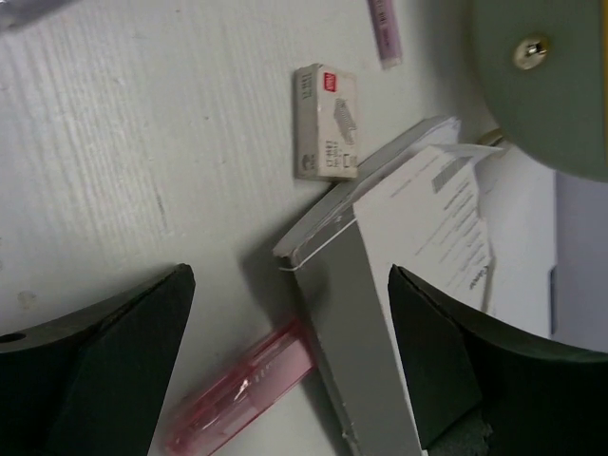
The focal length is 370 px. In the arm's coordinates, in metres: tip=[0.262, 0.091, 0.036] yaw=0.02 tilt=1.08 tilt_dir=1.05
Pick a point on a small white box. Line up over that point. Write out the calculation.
Small white box: at (326, 90)
Going straight down, the gripper lands at: (279, 273)
Offset right in the image ≈ 0.035 m
Offset up in the image ≈ 0.084 m
Image right, in the arm's axes = (cos(yaw), sin(yaw)) = (cos(0.02), sin(0.02)) = (1.000, 0.020)
Image up, in the arm's axes = (-sin(yaw), cos(yaw)) = (-0.020, 1.000)
Move = offset right × image right + offset up × image up = 0.035 × (1.000, 0.020) + 0.084 × (-0.020, 1.000) = (0.033, 0.085) m
New position = tip + move = (0.262, 0.091) + (0.033, 0.085) = (0.295, 0.176) m
Distance to move = √(0.033² + 0.085²) = 0.091 m
Lined up to begin with (within 0.02 m)? 0.091 ≥ 0.02, so no
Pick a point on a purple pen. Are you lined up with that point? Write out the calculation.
Purple pen: at (383, 16)
Going straight down, the gripper lands at: (279, 273)
Offset right in the image ≈ 0.091 m
Offset up in the image ≈ 0.144 m
Image right, in the arm's axes = (cos(yaw), sin(yaw)) = (cos(0.02), sin(0.02)) = (1.000, 0.020)
Image up, in the arm's axes = (-sin(yaw), cos(yaw)) = (-0.020, 1.000)
Move = offset right × image right + offset up × image up = 0.091 × (1.000, 0.020) + 0.144 × (-0.020, 1.000) = (0.088, 0.146) m
New position = tip + move = (0.262, 0.091) + (0.088, 0.146) = (0.350, 0.237) m
Distance to move = √(0.088² + 0.146²) = 0.170 m
Lined up (within 0.02 m)? 0.170 ≥ 0.02, so no
